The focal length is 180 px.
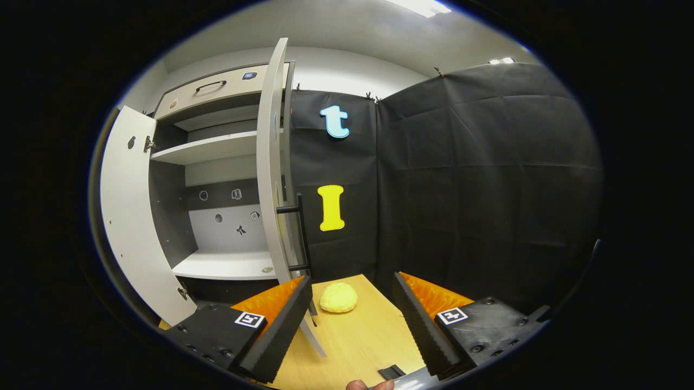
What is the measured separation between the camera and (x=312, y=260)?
3.541 feet

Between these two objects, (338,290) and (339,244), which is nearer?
(338,290)

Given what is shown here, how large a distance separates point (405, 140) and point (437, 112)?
12.15 inches

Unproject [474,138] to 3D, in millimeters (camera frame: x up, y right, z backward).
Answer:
(315, 579, -596)

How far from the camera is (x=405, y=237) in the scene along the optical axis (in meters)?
1.06

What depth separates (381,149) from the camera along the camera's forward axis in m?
1.23

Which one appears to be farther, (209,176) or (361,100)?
(361,100)

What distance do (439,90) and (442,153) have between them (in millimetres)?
425

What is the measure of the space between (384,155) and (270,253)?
3.828ft

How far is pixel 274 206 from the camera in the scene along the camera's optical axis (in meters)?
0.19

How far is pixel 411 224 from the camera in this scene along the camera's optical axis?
1.01 meters

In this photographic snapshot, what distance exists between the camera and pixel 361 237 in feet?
4.10

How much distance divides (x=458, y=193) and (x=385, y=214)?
1.938 feet

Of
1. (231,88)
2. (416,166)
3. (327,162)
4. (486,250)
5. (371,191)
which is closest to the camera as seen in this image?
(231,88)

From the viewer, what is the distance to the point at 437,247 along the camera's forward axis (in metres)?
0.84

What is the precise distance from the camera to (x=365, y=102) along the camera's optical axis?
1234 millimetres

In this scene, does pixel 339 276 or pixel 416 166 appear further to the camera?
pixel 339 276

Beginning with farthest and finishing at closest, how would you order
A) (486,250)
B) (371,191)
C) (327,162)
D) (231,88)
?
(371,191) → (327,162) → (486,250) → (231,88)

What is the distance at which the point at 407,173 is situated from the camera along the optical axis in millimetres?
1020

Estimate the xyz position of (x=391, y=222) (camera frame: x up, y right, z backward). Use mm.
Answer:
(-188, 306, -1181)

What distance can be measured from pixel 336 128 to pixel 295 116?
30.6cm

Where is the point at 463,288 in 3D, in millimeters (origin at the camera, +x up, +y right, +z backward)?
(-537, 608, -652)

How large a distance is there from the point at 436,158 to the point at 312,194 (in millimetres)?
774
